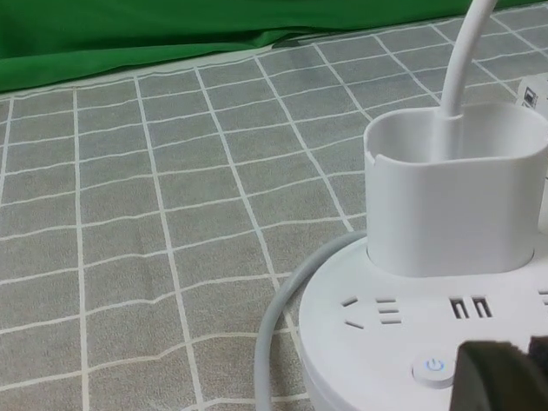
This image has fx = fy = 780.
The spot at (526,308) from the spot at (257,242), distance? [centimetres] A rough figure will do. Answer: The distance from the spot at (526,308) to the spot at (257,242) is 14 centimetres.
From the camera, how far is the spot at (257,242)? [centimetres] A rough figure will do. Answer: Looking through the camera, the spot at (257,242) is about 41 centimetres away.
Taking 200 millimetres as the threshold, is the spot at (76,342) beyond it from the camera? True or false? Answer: True
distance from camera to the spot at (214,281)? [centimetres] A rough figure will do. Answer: The distance between the lens and the spot at (214,281) is 38 centimetres.
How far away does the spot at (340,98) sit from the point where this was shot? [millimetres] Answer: The range from the camera to the spot at (340,98) is 541 millimetres.
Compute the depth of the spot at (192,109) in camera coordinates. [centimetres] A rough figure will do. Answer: The estimated depth of the spot at (192,109) from the camera is 55 centimetres.
